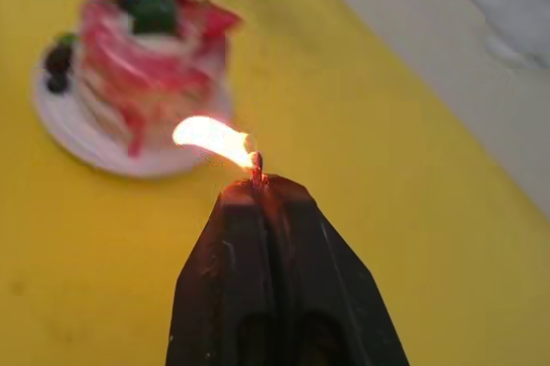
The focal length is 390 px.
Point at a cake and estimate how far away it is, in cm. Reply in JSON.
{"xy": [142, 79], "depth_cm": 18.9}
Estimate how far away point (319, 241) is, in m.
0.07
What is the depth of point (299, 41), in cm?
34.5
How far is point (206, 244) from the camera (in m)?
0.07
